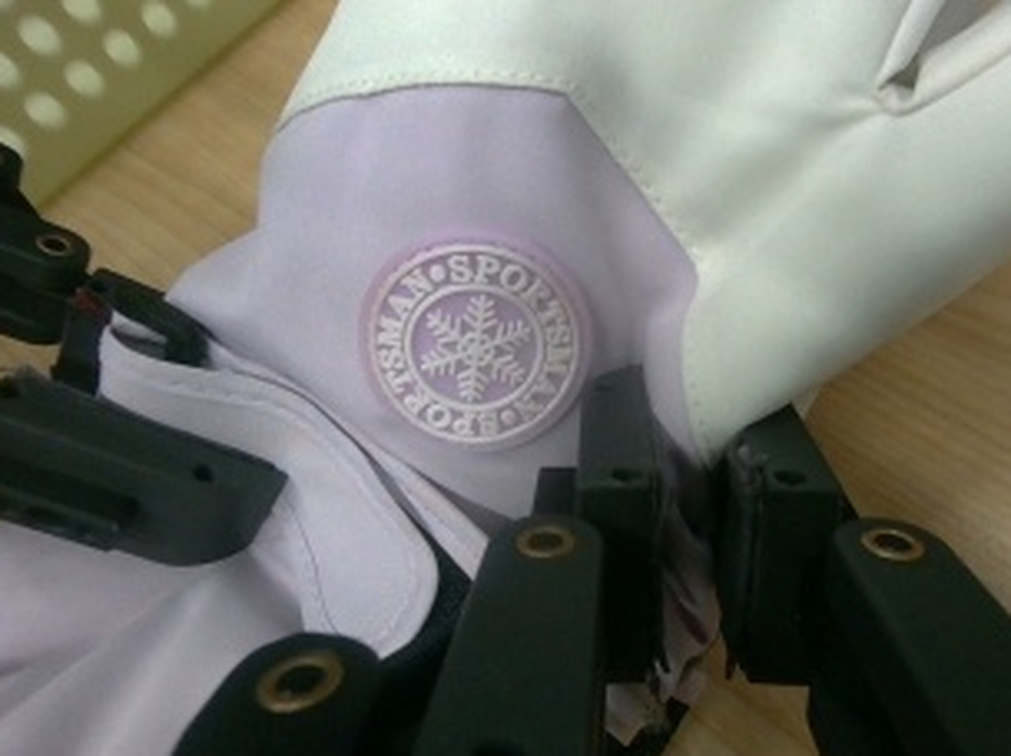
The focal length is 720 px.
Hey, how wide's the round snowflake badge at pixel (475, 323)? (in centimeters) 2.6 centimeters.
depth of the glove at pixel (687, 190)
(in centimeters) 8.6 centimeters.
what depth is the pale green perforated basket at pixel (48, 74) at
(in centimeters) 21.3 centimeters.
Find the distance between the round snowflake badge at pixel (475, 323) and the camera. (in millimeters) 86 millimeters.
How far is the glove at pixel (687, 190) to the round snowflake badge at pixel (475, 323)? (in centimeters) 3.0 centimeters.
